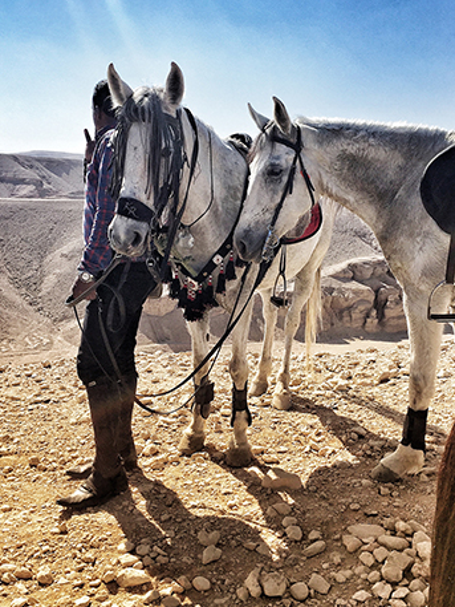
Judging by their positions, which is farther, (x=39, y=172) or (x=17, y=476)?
(x=39, y=172)

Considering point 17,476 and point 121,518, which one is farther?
point 17,476

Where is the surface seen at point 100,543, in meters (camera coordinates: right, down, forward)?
(-0.62, 1.17, 2.37)

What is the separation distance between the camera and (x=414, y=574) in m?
2.01

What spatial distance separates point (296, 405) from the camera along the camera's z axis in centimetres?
408

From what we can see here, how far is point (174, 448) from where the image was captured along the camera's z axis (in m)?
3.37

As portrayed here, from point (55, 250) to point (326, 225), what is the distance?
48.6 ft

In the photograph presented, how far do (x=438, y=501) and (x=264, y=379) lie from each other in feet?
11.4

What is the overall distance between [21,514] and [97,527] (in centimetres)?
48

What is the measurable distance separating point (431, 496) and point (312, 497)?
26.3 inches

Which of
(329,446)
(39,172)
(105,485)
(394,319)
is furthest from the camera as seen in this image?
(39,172)

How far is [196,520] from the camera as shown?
8.46 ft

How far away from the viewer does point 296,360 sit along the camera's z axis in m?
5.41

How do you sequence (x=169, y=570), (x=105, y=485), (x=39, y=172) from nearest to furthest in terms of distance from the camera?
(x=169, y=570) → (x=105, y=485) → (x=39, y=172)

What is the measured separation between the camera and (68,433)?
145 inches

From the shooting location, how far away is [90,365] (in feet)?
8.61

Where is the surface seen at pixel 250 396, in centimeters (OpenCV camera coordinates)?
(21, 86, 435)

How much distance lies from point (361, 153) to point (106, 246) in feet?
4.99

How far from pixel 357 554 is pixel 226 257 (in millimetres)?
1666

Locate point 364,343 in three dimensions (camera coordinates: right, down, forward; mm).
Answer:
(2853, 812, 9515)

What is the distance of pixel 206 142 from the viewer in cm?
265

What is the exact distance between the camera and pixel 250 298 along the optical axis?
2998mm
